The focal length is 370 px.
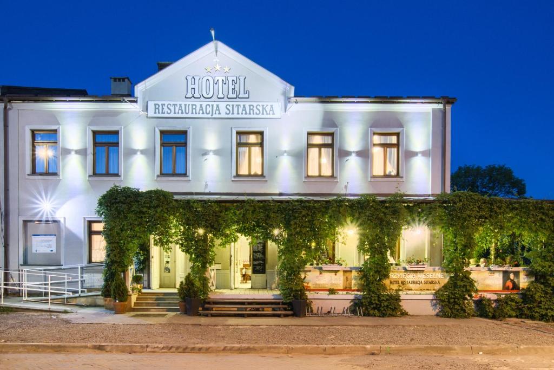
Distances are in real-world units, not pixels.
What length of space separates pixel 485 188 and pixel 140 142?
40278mm

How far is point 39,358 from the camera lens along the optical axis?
774 cm

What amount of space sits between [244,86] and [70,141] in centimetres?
681

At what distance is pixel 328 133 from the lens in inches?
547

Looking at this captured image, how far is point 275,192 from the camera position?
44.8ft

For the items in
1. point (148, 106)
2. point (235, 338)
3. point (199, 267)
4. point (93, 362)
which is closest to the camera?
point (93, 362)

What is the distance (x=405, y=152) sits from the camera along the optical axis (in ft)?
45.2

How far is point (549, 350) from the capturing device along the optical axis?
8.57 metres

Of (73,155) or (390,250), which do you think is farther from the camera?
(73,155)

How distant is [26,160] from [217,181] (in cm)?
715

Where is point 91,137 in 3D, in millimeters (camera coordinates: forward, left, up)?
(13742, 6966, 1769)

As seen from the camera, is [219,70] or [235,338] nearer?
[235,338]

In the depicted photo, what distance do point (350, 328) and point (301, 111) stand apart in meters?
7.70

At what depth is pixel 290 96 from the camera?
13664 millimetres

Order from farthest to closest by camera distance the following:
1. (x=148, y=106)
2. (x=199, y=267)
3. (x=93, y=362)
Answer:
(x=148, y=106)
(x=199, y=267)
(x=93, y=362)

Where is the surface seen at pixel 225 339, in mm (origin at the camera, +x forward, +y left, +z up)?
(8836, 1249, -3740)

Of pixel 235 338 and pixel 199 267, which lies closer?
pixel 235 338

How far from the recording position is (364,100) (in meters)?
13.7

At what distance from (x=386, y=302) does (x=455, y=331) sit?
2.14m

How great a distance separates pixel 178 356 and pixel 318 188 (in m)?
7.72

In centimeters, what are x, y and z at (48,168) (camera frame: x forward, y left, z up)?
(1386, 865, 64)

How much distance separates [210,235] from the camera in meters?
11.6

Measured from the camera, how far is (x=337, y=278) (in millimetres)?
11875
